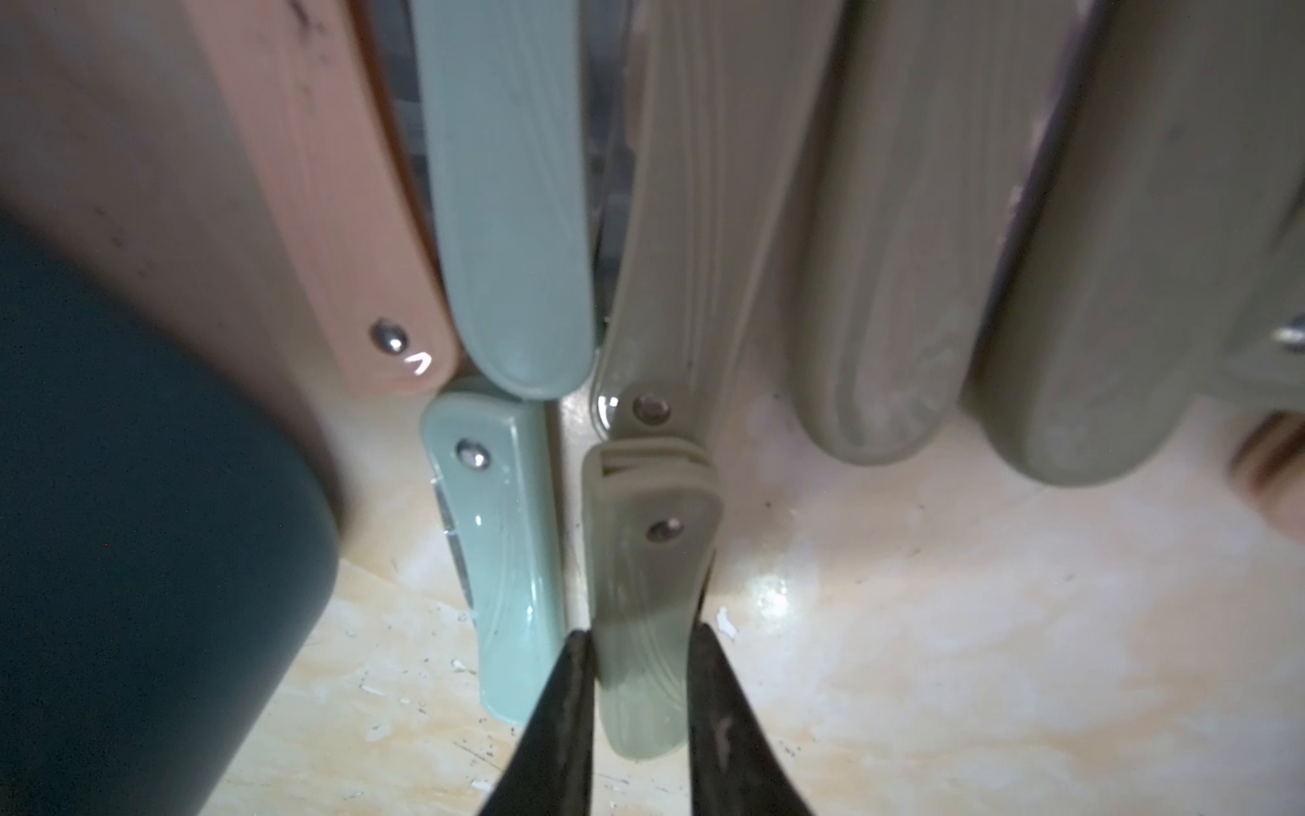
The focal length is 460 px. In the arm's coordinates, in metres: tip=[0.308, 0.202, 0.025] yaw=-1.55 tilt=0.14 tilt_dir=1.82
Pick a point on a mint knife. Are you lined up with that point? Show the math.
Mint knife: at (510, 566)
Going straight down, the gripper lands at: (645, 662)
Offset right in the picture ≈ -0.030 m
Offset up in the picture ≈ 0.017 m
Picture right, in the arm's axes = (cos(yaw), sin(yaw)) = (cos(-1.55), sin(-1.55)) = (0.021, -1.000)
Picture up, in the arm's axes = (-sin(yaw), cos(yaw)) = (1.000, 0.021)
Move = offset right * picture right + offset up * picture up = -0.030 * (0.021, -1.000) + 0.017 * (1.000, 0.021) = (0.016, 0.030) m
Goal = tip + move = (0.308, 0.202) + (0.016, 0.030) = (0.324, 0.232) m
Distance to move = sqrt(0.016^2 + 0.030^2) = 0.034 m
Lined up (within 0.02 m)? 0.034 >= 0.02, so no
